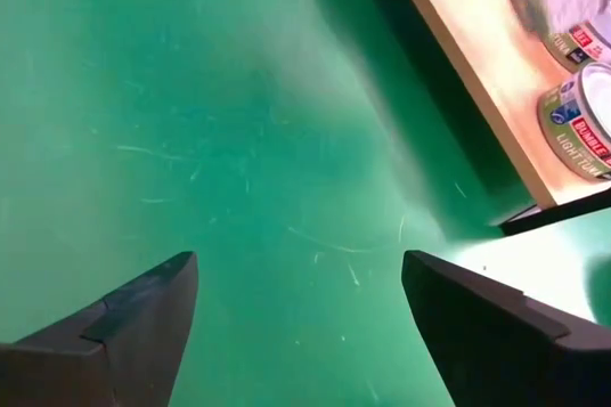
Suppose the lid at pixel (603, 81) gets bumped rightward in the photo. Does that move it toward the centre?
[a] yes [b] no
[b] no
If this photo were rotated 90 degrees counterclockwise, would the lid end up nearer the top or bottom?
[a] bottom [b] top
[b] top
